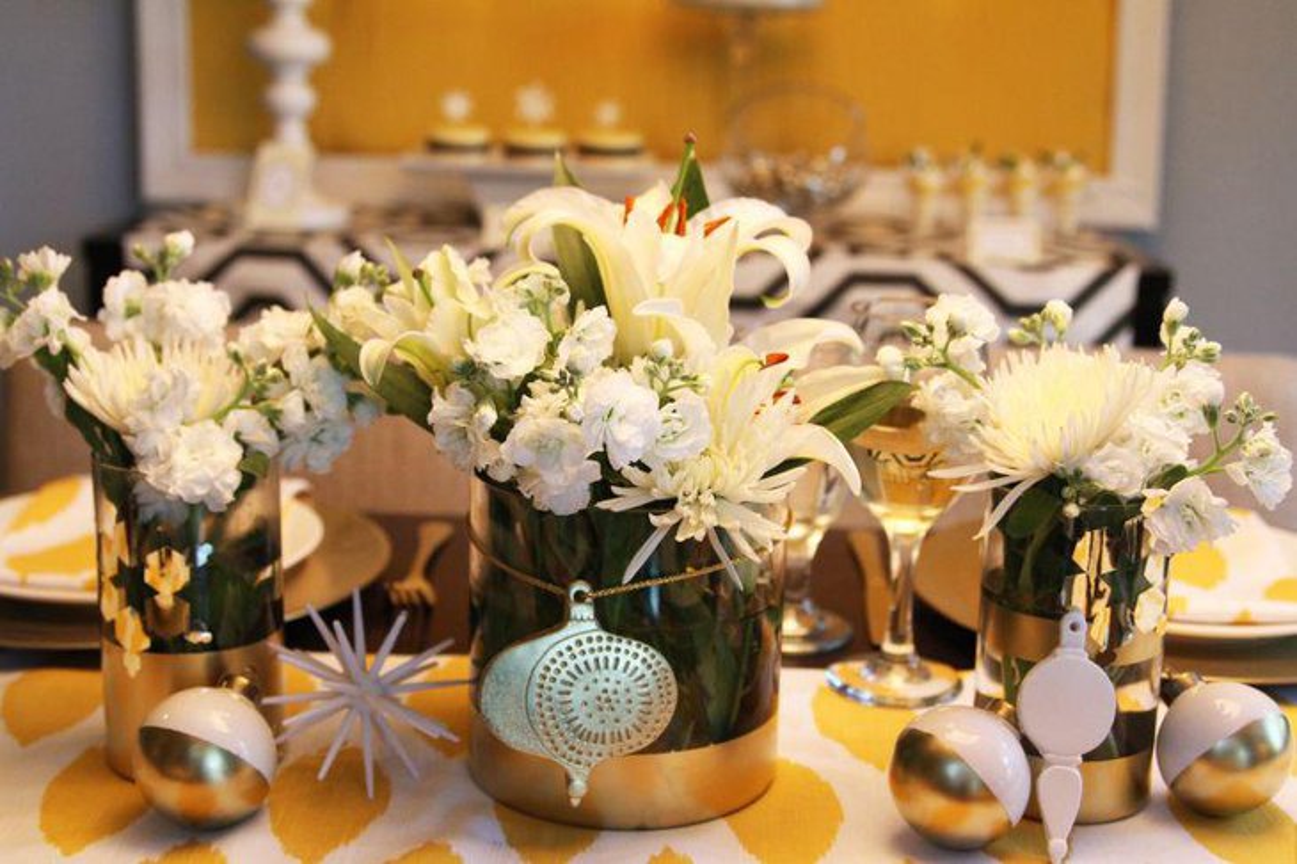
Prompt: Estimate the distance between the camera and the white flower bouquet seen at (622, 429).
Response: 43.9 inches

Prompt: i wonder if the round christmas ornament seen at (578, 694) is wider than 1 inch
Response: Yes

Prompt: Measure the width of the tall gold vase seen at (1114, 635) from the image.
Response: 3.5 inches

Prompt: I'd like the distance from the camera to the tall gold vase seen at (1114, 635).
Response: 47.7 inches

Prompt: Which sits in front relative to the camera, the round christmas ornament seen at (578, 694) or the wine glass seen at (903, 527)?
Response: The round christmas ornament

